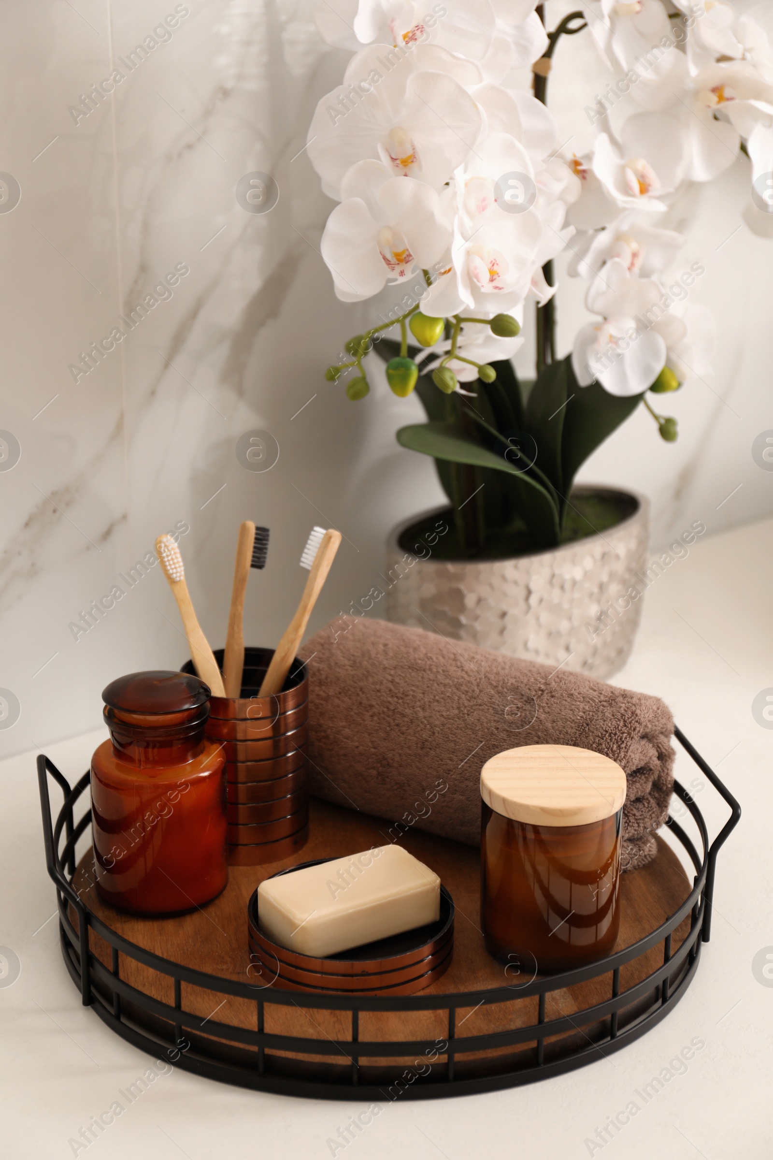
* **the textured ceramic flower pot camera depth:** 105.8 centimetres
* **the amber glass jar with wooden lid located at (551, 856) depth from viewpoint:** 75.4 centimetres
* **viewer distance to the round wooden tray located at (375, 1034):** 73.5 centimetres
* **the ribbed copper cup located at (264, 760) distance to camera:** 85.4 centimetres
